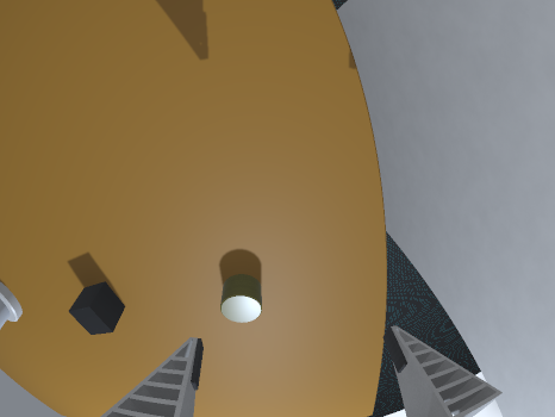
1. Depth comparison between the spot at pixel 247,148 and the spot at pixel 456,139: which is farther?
the spot at pixel 456,139
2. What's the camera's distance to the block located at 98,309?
20.2 cm
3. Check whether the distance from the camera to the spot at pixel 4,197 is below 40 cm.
yep
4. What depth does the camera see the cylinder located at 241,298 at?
21.1 cm
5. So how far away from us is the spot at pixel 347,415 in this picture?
45.7 cm
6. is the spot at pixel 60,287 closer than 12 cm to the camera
nope
